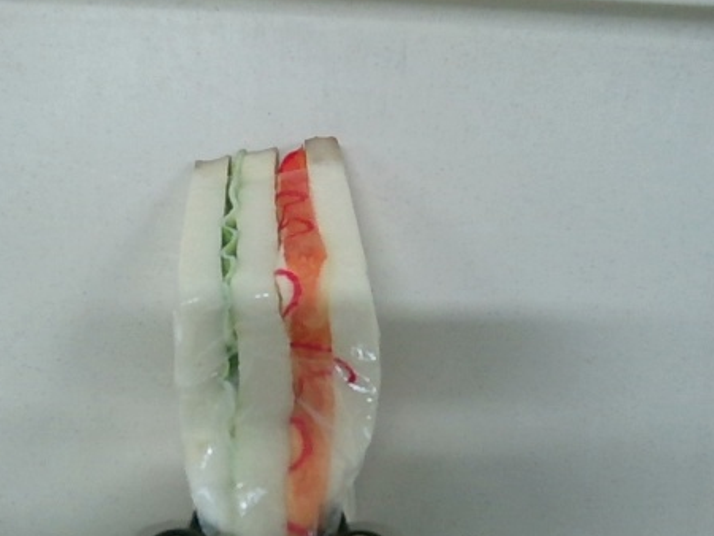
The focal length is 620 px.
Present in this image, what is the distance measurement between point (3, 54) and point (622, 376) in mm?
237

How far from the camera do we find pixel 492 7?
21.2 centimetres

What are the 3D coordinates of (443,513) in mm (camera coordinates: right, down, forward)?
(32, 90, 223)

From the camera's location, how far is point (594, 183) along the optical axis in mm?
222

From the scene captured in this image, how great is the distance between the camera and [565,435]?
0.23m

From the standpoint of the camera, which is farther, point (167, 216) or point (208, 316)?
point (167, 216)

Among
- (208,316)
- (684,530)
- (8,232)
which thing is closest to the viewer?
(208,316)

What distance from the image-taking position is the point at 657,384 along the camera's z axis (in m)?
0.23

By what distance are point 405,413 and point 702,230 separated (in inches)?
4.94

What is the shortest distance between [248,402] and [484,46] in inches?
5.85

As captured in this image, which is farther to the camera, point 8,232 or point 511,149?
point 511,149

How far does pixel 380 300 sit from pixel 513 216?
0.180 ft

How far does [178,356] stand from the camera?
0.13 m

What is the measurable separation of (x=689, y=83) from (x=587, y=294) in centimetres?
8.1

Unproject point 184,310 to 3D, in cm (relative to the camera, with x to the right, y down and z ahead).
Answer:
(-3.9, 1.0, 13.8)

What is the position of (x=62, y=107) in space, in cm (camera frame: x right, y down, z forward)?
(-9.4, -5.1, 19.3)

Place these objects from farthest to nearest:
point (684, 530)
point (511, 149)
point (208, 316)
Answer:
point (684, 530), point (511, 149), point (208, 316)

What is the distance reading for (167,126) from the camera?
0.652ft

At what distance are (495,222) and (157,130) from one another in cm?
11.8

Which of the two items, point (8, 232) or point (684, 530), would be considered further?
point (684, 530)

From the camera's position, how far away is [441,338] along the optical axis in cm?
21.8

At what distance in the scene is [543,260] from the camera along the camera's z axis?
0.726 ft

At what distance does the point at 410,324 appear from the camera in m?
0.22
